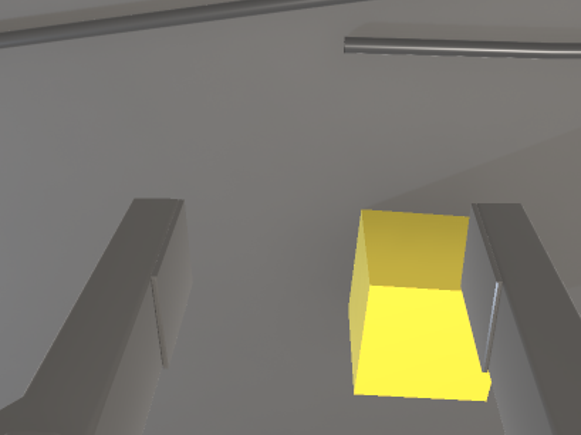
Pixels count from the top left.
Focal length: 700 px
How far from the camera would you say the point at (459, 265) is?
9.1 in or so.
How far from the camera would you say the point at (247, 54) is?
9.0 in or so.
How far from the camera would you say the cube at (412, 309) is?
8.8 in or so.
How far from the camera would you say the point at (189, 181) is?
10.0 in or so.
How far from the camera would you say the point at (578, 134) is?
9.4 in or so.
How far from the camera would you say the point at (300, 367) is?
11.8 in or so.
